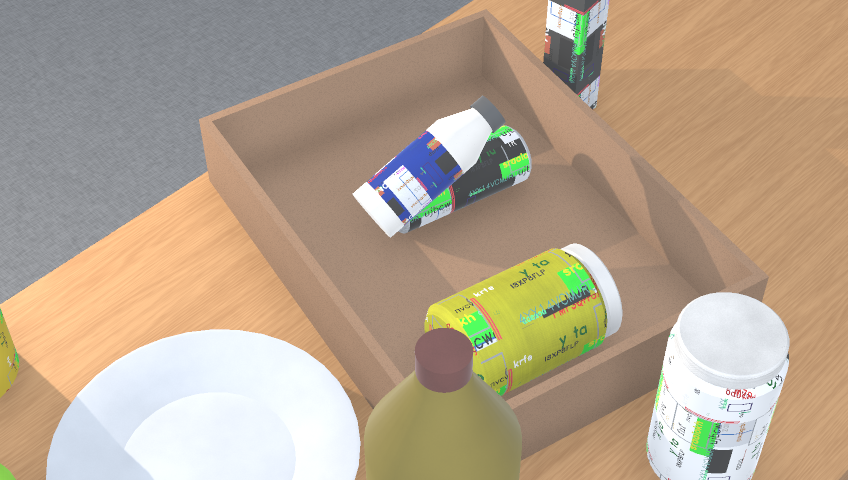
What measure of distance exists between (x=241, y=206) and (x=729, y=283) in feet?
1.367

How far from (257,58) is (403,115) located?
3.489ft

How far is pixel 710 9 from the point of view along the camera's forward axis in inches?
54.09

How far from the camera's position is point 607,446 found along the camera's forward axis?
1002 mm

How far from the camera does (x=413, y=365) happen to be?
1.052 metres

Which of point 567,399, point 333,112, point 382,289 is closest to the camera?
point 567,399

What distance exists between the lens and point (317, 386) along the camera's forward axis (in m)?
1.020

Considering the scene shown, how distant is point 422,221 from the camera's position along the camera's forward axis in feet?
3.710

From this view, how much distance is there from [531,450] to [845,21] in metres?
0.640

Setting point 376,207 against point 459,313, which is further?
point 376,207

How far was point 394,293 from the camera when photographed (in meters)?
1.104

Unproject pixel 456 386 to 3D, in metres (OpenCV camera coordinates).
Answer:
(0.017, 0.075, 0.671)

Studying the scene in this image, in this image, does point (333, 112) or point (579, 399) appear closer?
point (579, 399)

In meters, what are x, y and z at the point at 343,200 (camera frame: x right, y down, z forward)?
(-0.072, -0.035, 1.179)

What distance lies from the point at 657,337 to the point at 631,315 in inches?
4.06

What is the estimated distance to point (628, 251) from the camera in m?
1.136

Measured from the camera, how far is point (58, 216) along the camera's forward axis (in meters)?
2.010
